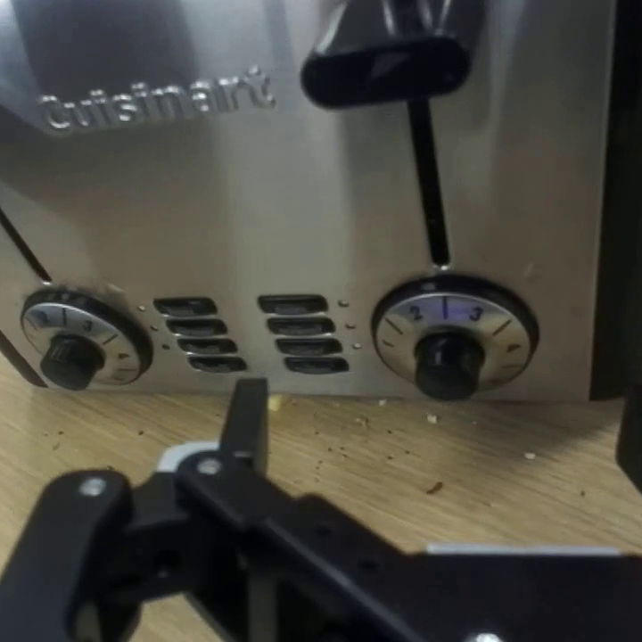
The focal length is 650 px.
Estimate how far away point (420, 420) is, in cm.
24.4
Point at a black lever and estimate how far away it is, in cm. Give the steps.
Position in the image: (393, 54)
Opposite edges: (310, 54), (473, 54)
Size in the image = 473 − 310 = 163 px
Actual size ≈ 3.0 cm
Distance from the camera = focal length × actual size ÷ size in the image = 650 × 3.0 ÷ 163 = 12.0 cm
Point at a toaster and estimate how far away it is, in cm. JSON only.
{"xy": [341, 197], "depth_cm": 17.8}
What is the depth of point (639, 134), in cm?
14.6
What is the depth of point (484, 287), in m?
0.186
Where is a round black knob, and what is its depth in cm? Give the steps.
Position in the image: (72, 359)
Opposite edges: (61, 386), (84, 337)
Size in the image = √((84 − 61)² + (386 − 337)²) = 54 px
Actual size ≈ 2.1 cm
Distance from the camera = focal length × actual size ÷ size in the image = 650 × 2.1 ÷ 54 = 25.3 cm
